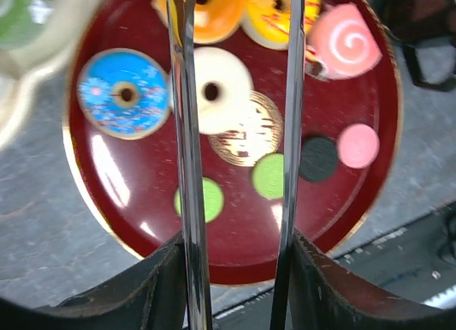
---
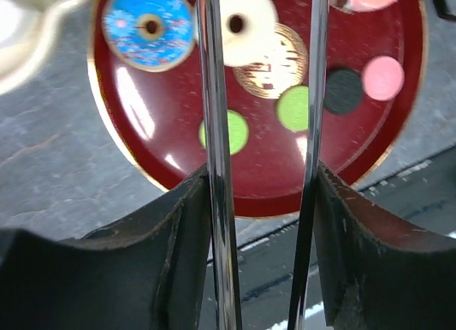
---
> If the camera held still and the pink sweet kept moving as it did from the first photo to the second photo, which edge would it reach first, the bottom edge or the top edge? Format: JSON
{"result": "the top edge"}
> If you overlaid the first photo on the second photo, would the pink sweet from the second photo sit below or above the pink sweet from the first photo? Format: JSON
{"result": "above"}
